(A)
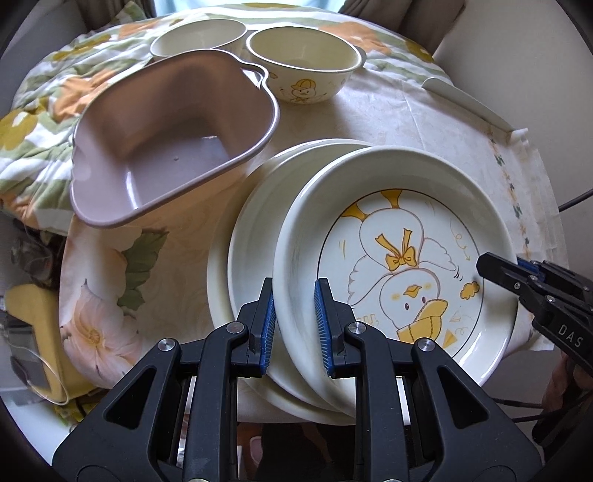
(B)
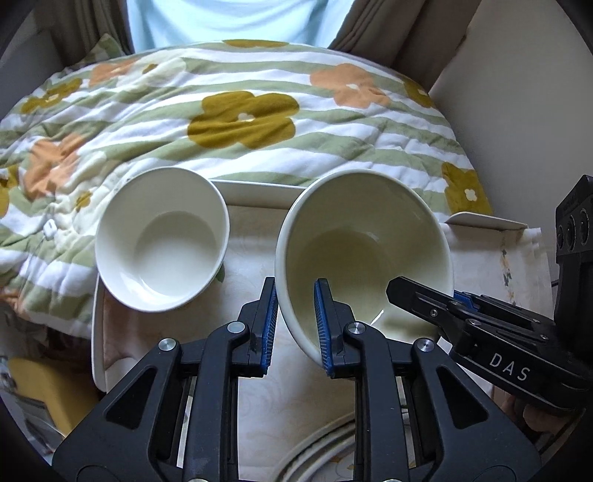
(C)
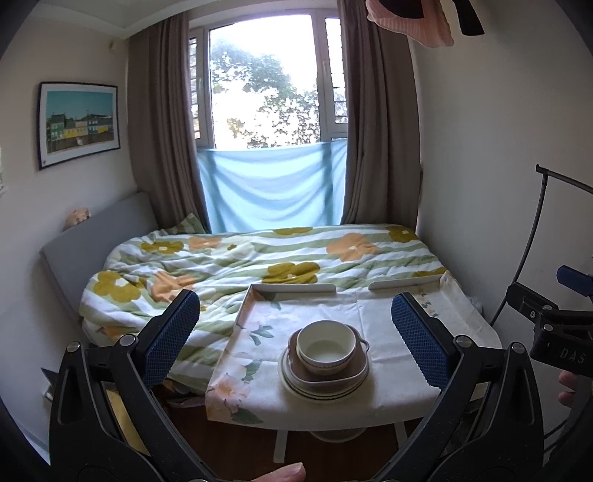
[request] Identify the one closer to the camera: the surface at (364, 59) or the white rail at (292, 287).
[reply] white rail at (292, 287)
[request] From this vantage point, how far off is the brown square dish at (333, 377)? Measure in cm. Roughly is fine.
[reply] 35
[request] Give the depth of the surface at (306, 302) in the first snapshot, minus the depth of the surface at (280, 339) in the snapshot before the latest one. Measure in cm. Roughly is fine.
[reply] -5
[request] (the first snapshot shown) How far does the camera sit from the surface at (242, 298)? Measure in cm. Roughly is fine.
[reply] 11
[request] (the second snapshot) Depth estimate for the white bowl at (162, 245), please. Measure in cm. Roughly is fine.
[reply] 18
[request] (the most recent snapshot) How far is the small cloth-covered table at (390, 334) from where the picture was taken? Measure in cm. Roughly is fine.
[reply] 51
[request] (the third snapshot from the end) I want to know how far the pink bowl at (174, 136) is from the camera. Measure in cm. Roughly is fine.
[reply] 17
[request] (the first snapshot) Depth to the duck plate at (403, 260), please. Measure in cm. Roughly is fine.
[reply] 14
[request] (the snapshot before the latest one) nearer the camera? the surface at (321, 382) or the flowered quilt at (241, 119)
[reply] surface at (321, 382)
